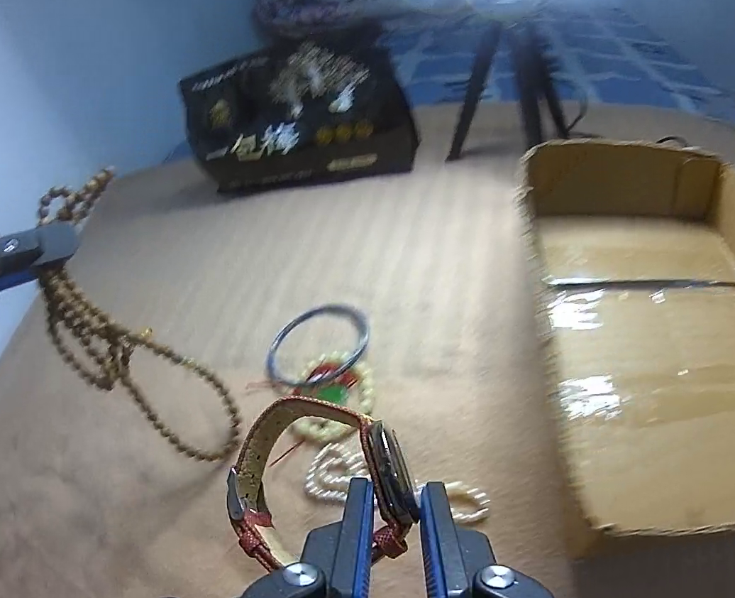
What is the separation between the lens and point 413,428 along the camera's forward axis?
0.23 m

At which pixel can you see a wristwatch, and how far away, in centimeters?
[386,473], 12.4 centimeters

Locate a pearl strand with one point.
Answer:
[329, 476]

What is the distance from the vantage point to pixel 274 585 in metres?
0.07

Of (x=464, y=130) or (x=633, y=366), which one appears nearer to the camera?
(x=633, y=366)

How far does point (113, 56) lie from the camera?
2.063 feet

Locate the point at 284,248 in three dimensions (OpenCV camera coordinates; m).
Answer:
(-0.074, -0.046, 0.384)

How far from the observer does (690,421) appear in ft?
0.58

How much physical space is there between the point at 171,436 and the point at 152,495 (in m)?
0.04

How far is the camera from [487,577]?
0.07 m

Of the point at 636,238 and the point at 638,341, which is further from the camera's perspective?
the point at 636,238

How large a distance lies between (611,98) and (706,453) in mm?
507

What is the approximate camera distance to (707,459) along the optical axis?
161mm

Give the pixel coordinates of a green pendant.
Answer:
(331, 393)

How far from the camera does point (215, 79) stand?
406mm

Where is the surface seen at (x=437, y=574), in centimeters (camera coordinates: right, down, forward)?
(1.3, 5.3, 7.1)

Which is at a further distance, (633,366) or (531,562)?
(633,366)

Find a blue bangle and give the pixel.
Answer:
[318,345]

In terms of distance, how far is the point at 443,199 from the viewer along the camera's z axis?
1.230ft

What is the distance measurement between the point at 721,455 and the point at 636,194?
0.672 feet

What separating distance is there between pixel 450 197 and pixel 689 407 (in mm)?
261
